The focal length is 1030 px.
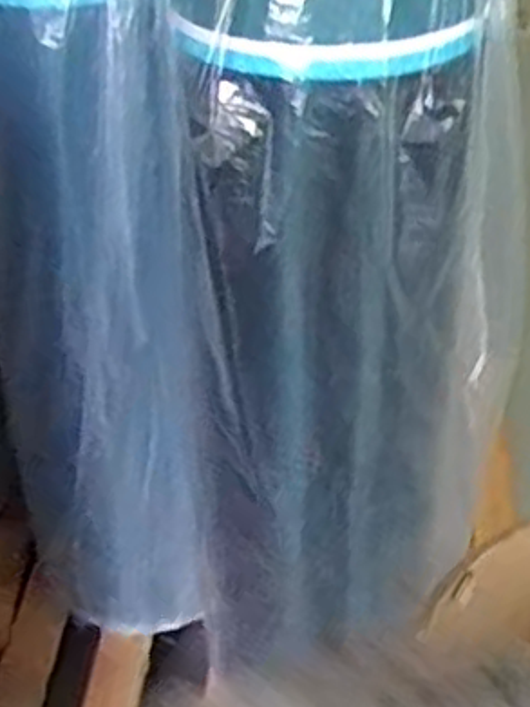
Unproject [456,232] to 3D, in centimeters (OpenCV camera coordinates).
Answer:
(18.8, -11.8, 101.4)

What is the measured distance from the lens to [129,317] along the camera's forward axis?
1248 millimetres

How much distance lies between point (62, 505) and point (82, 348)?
0.959ft

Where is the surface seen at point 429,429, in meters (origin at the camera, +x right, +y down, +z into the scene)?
(0.184, 0.086, 1.146)

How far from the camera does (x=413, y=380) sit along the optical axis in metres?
1.107

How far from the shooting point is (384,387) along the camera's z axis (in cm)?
111.0

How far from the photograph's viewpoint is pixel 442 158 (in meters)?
0.961

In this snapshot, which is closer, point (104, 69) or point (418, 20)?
point (418, 20)

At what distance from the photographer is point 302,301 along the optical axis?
1.043m

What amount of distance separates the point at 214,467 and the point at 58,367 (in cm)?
25.3

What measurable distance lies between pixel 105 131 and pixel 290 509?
1.571ft

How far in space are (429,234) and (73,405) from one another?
564 millimetres

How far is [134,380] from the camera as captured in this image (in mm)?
1289

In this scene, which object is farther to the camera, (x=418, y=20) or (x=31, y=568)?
(x=31, y=568)

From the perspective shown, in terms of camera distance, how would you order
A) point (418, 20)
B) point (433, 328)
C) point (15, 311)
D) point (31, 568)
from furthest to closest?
point (31, 568) → point (15, 311) → point (433, 328) → point (418, 20)

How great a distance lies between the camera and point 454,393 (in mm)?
1123

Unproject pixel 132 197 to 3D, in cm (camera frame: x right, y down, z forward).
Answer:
(-14.9, -17.5, 118.3)

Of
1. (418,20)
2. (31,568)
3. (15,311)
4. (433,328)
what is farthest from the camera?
(31,568)

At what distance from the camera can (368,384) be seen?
43.64 inches

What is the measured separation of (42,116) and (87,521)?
1.969 feet

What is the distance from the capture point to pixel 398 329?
1.061m

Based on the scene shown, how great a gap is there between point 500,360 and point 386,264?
0.197 metres
